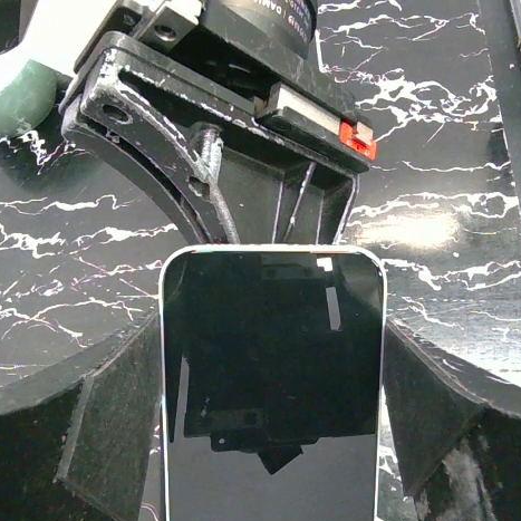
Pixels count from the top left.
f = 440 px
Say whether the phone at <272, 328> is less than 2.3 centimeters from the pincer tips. Yes
